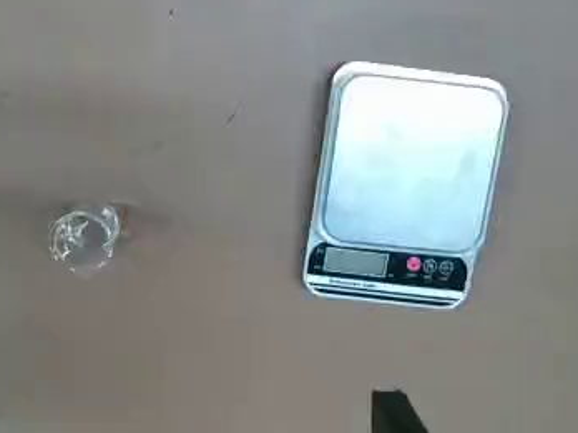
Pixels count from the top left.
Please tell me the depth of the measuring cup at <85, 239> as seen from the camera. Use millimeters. 552 mm
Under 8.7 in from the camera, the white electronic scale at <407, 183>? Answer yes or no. no
